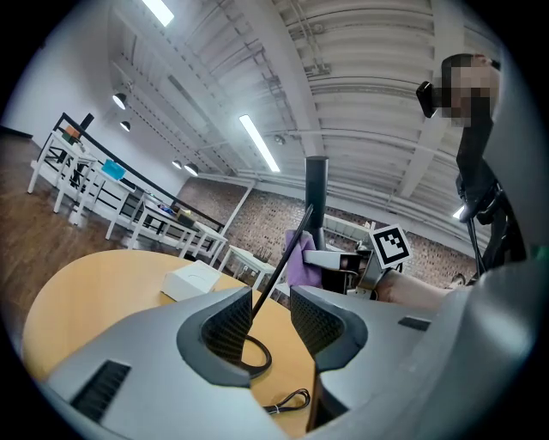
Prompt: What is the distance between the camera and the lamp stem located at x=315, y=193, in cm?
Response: 25.1

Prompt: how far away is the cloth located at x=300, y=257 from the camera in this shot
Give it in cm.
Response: 22.8

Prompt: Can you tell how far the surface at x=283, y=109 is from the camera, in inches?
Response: 67.3

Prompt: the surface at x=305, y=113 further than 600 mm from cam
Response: Yes.

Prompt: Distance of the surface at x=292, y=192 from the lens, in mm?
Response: 3091

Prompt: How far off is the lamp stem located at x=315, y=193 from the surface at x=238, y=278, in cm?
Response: 290.4

